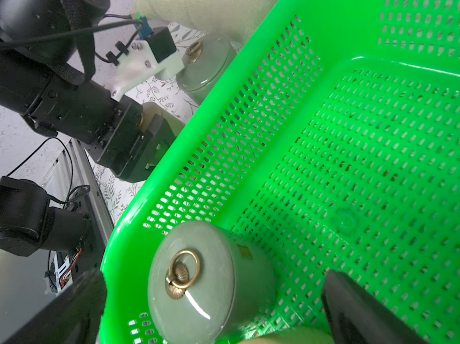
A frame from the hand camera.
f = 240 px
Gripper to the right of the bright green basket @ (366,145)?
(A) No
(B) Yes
(A)
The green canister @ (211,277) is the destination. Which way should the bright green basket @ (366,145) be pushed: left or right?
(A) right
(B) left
(B)
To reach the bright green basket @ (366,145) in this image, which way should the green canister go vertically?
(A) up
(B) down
(A)
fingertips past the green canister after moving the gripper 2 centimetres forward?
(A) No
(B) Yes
(A)
